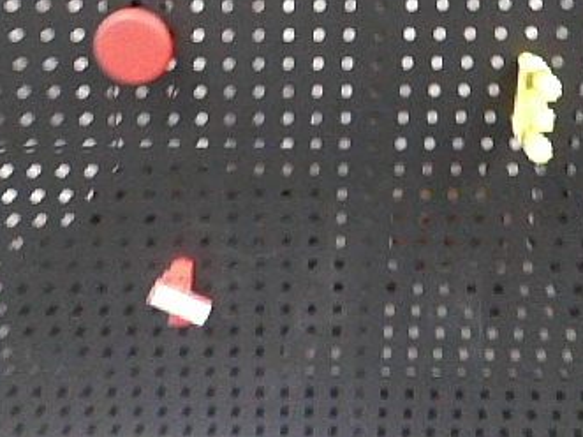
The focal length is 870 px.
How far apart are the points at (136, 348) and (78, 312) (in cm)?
4.3
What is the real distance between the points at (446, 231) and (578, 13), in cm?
14.0
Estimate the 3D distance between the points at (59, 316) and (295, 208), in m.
0.162
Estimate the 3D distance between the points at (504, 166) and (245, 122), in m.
0.147
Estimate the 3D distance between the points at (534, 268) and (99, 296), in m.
0.262
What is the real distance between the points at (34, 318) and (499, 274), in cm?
28.4
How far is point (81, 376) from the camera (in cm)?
55.6
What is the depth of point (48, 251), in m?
0.514
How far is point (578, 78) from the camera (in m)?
0.468
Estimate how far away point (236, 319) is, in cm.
53.5
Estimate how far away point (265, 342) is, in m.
0.541
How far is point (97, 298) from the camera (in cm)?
52.7
